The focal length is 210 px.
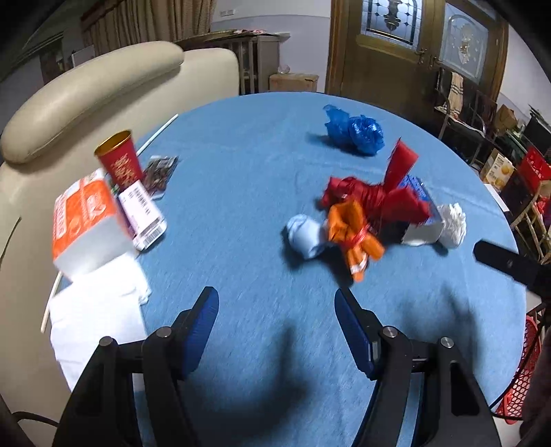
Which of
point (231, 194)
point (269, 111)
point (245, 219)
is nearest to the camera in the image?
point (245, 219)

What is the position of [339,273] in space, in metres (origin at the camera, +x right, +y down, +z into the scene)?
(0.062, 0.036, 0.196)

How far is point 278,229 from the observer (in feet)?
0.75

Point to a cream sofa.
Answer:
[90,96]

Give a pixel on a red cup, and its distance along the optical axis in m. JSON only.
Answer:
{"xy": [119, 162], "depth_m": 0.230}

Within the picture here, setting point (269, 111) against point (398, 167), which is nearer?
point (398, 167)

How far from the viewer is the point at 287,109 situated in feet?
1.47

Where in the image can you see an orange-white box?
(86, 220)

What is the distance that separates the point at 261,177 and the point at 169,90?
0.43m

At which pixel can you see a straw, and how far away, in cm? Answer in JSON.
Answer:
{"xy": [156, 133], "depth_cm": 38.6}

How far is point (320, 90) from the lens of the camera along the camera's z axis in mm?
2017

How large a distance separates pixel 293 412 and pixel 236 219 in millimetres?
202

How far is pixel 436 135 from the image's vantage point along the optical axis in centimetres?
171.0

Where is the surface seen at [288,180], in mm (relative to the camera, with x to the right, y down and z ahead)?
(18, -75, 278)

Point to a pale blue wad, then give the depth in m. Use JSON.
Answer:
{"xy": [307, 236], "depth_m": 0.180}

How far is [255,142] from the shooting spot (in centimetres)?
34.2

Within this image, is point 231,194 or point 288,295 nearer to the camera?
point 288,295

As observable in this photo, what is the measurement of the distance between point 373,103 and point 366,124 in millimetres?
2429

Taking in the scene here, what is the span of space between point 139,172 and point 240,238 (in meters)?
0.21

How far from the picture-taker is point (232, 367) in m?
0.14

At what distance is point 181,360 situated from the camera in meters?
0.06

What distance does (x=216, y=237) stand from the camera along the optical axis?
22.1 cm

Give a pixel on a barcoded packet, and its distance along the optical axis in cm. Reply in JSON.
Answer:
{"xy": [143, 213], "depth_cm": 21.8}
